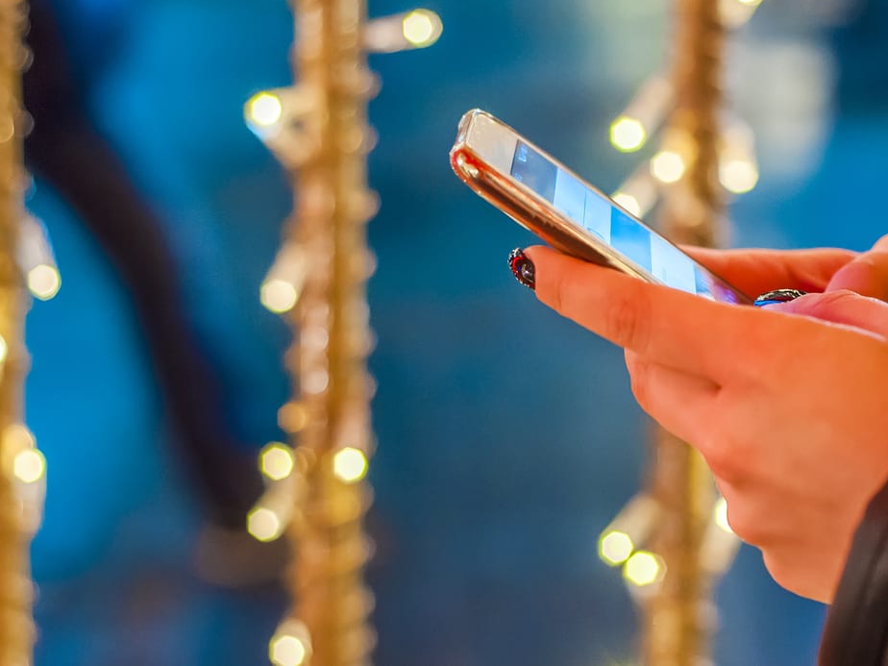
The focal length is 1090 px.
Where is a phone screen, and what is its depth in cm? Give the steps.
Pixel: (614, 225)
Edges: (515, 158), (737, 302)
Size in pixels = √((737 - 515)² + (302 - 158)²) = 265 px
Physical size ≈ 9.2 cm
Distance = focal length × physical size / size in pixels = 1090 × 9.2 / 265 = 37.8 cm
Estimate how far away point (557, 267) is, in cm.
35.1
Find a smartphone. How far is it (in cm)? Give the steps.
Pixel: (572, 210)
Edges: (456, 140), (751, 302)
Size in pixels = √((751 - 456)² + (302 - 140)²) = 337 px
Physical size ≈ 11.2 cm
Distance = focal length × physical size / size in pixels = 1090 × 11.2 / 337 = 36.2 cm
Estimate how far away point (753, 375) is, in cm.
29.5
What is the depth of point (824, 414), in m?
0.285
